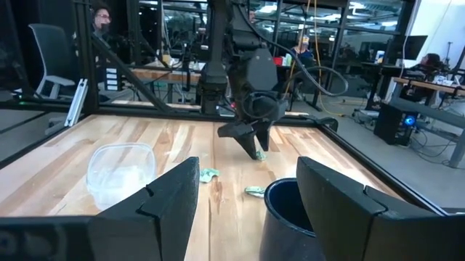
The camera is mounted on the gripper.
Operator question: how far should I jog the arm left/right and up/down to center on the black mug located at column 289, row 243 (cm)? Round it. Tell me briefly.
Move the gripper 4 cm to the right and 9 cm down.
Quick check: fingertips to the black mug located at column 289, row 243, along the approach axis, how far (cm)? Round it. Tell me briefly.
I'd say 4 cm.
